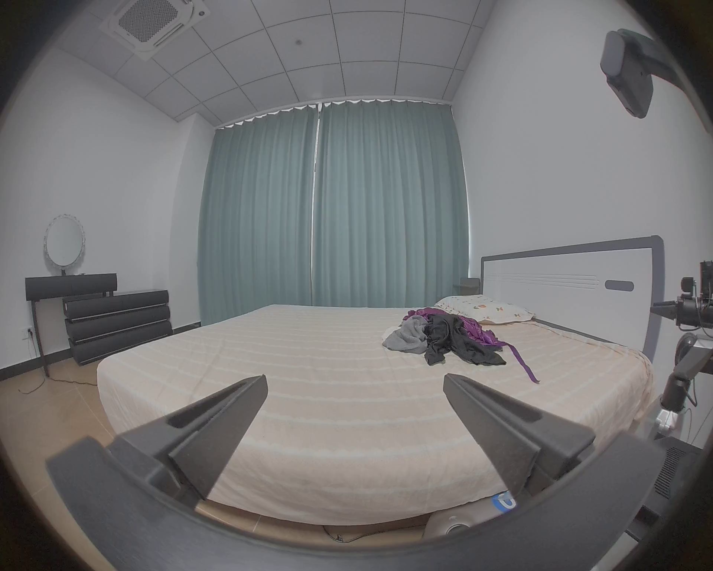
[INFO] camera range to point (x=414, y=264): 1933 millimeters
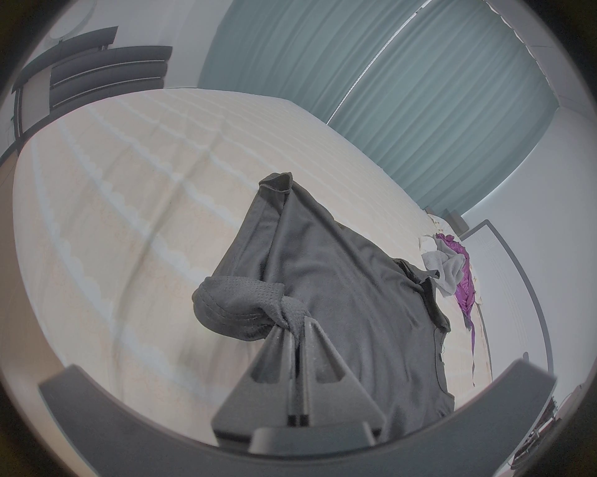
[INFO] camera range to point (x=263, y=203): 211 millimeters
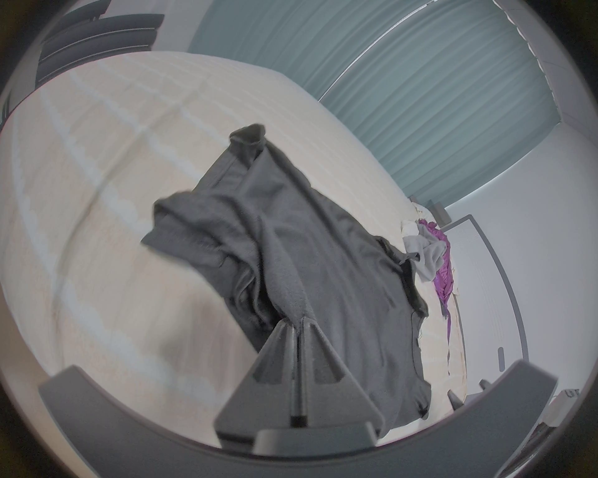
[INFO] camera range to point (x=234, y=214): 132 millimeters
